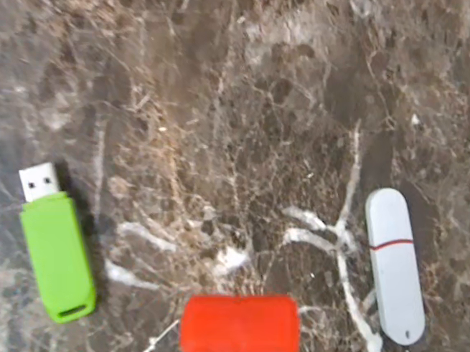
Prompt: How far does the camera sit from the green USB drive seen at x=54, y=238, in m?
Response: Depth: 0.181 m.

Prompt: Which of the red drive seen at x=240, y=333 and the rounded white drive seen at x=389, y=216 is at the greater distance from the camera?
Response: Farther: the rounded white drive

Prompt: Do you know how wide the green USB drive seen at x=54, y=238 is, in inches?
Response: About 0.8 in, judging by the image.

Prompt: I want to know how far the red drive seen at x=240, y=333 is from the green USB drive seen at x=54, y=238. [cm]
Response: Straight line: 13.3 cm.

